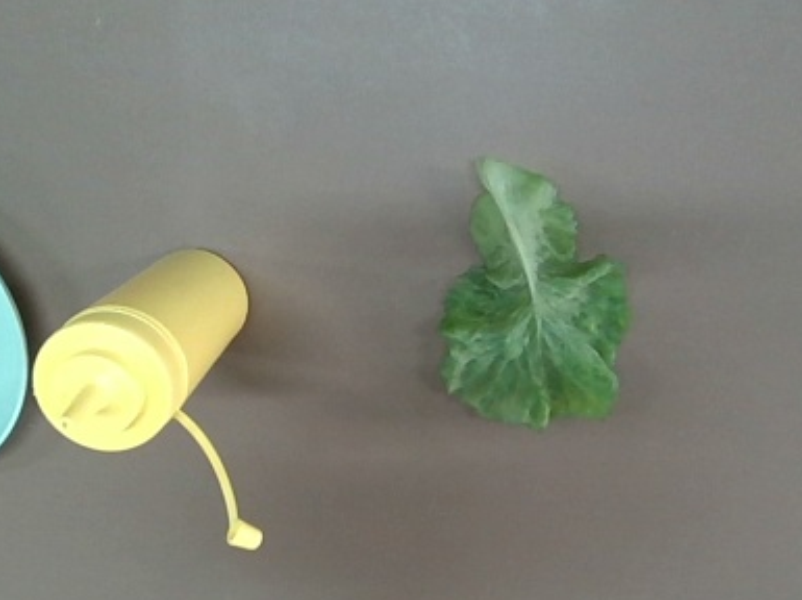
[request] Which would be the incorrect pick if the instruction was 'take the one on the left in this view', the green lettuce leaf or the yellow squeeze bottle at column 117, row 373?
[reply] The green lettuce leaf.
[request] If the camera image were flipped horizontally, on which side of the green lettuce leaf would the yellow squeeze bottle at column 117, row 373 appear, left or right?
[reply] Right.
